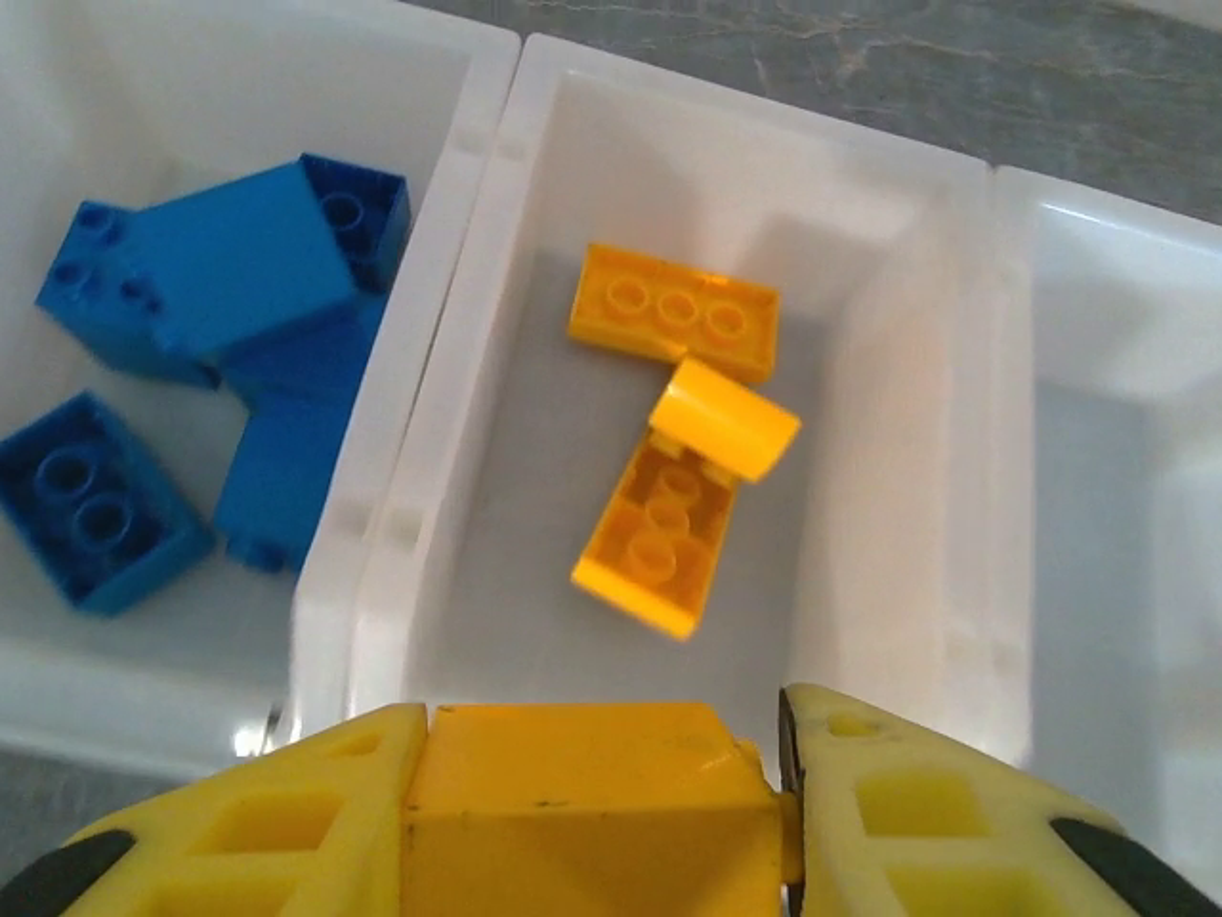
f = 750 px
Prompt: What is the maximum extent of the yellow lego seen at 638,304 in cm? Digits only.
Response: 6.4

